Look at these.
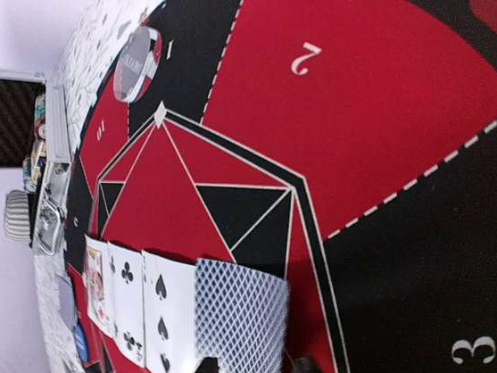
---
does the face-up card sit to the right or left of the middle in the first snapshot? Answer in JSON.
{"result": "left"}
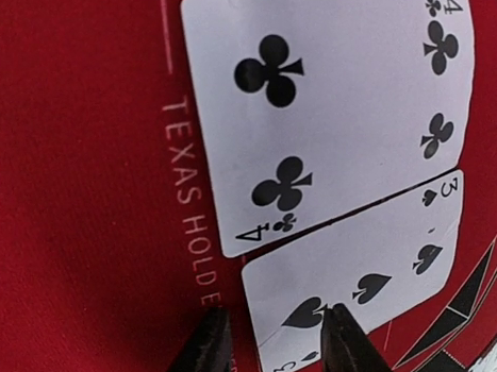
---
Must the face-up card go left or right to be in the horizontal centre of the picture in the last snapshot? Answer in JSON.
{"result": "left"}
